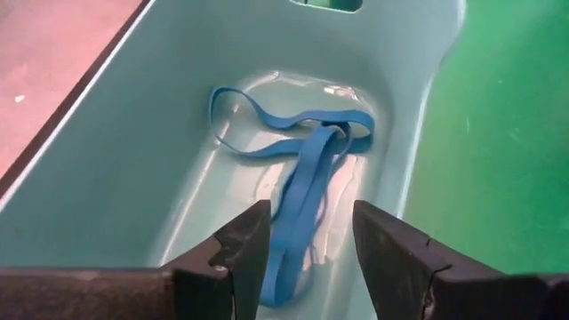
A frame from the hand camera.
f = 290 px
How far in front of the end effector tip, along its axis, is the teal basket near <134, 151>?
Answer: ~0.089m.
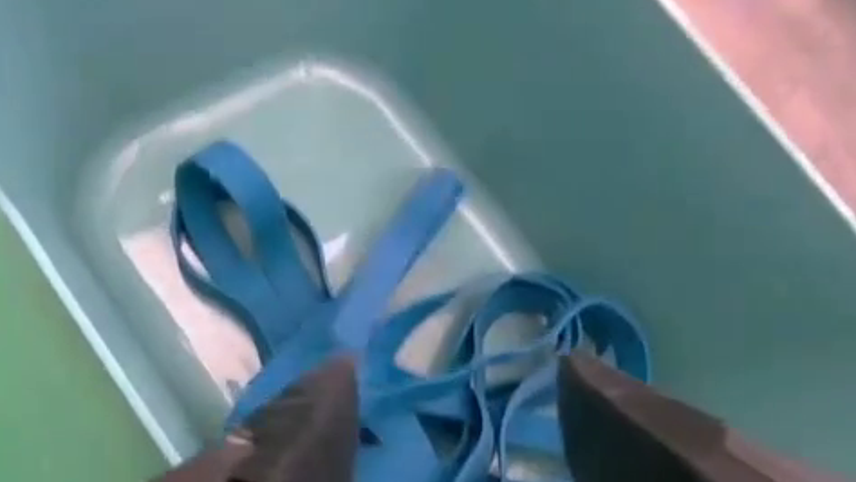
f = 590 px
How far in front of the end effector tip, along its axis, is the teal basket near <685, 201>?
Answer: ~0.115m.
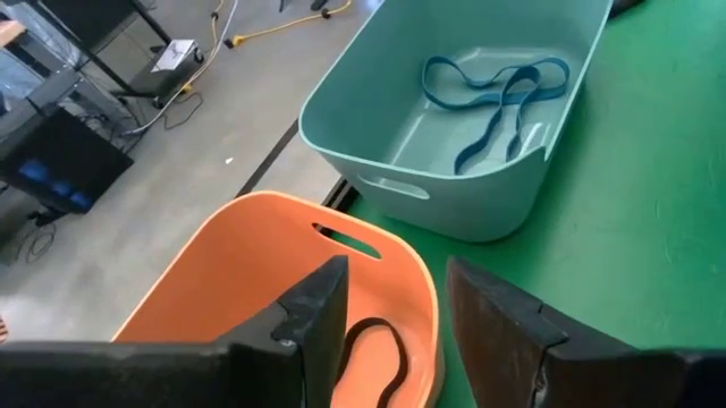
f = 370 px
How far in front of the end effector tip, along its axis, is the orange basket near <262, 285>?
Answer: ~0.173m.
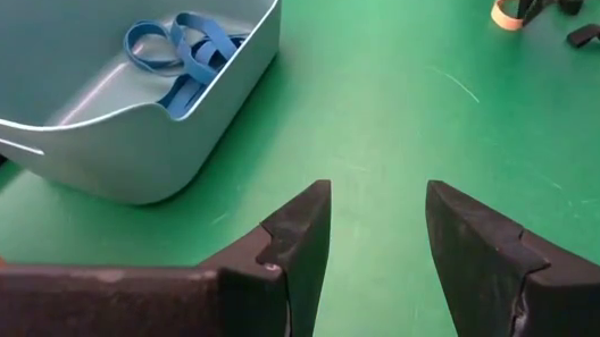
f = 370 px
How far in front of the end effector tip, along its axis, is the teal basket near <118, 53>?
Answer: ~0.287m.
